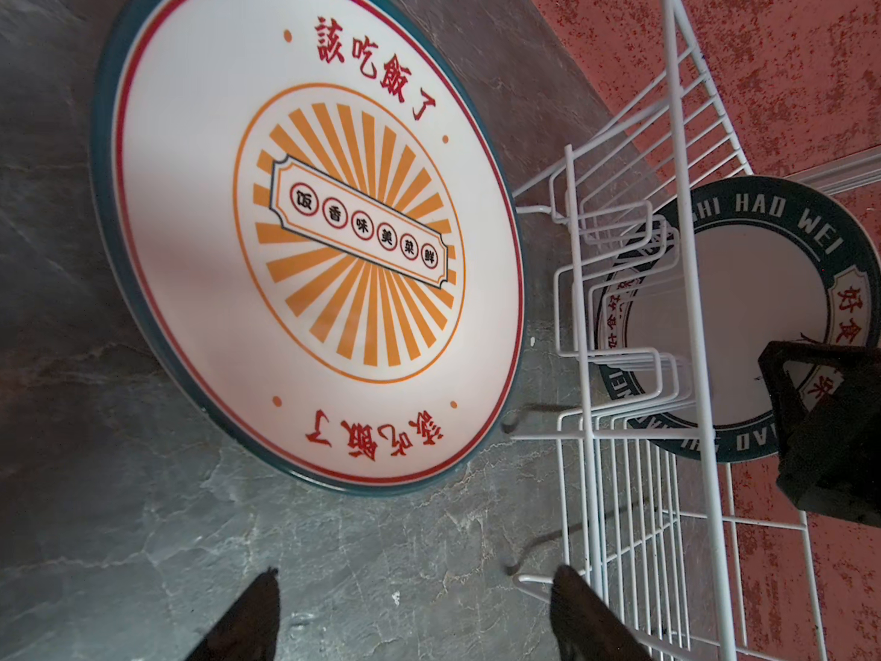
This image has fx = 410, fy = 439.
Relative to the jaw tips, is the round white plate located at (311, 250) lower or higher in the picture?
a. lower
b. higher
b
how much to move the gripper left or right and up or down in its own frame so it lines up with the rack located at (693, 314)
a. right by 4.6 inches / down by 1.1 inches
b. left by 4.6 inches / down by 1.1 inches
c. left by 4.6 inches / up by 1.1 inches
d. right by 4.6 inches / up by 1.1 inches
d
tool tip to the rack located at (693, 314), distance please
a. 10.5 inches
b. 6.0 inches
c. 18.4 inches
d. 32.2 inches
b
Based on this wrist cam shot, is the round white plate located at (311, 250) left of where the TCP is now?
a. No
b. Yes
b
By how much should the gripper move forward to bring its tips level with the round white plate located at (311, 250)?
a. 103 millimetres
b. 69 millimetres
a
